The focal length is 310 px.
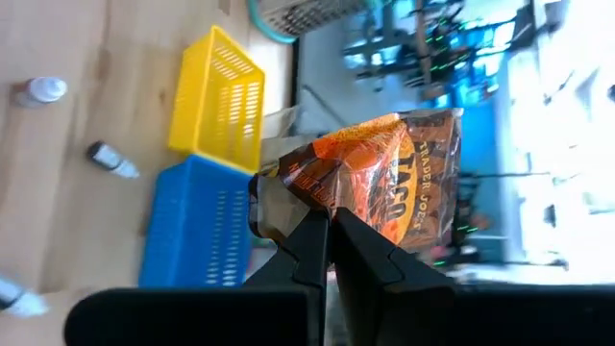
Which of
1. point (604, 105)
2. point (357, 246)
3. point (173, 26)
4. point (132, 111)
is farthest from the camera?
point (604, 105)

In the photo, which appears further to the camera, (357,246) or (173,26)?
(173,26)

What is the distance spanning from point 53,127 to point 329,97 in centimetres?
283.0

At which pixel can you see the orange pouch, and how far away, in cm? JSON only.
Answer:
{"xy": [375, 178], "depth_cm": 12.1}

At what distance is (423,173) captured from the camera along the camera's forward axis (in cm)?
14.4

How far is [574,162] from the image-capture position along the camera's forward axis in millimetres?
3295

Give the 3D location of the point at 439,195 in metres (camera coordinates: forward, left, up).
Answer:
(0.151, -0.065, -0.011)

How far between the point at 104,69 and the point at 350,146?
0.286 metres

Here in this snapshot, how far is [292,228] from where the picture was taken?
0.353ft

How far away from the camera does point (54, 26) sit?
10.11 inches

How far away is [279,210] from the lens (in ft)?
0.360

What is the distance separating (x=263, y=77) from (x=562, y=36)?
442.6cm

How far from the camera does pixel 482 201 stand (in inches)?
138.72

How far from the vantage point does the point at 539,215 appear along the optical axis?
3.390 meters

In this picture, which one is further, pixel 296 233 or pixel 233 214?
pixel 233 214

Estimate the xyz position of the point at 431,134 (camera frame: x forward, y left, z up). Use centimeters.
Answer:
(14.2, -5.8, 1.8)

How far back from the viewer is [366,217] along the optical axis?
0.119 metres

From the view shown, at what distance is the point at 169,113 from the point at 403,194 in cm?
30.6
